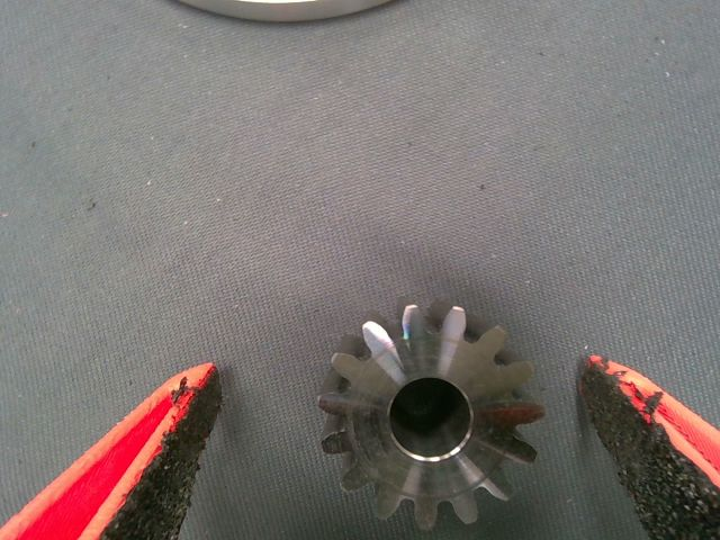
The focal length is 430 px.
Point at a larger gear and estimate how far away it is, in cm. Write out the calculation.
Position in the image: (464, 407)
Edges: (323, 387), (521, 439)
Span in the image = √((521 − 323)² + (439 − 387)²) = 205 px
Real span ≈ 3.9 cm
Distance from the camera = focal length × real span / span in the image = 430 × 3.9 / 205 = 8.2 cm
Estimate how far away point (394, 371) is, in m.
0.08
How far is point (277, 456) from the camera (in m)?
0.10
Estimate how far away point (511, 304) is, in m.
0.10
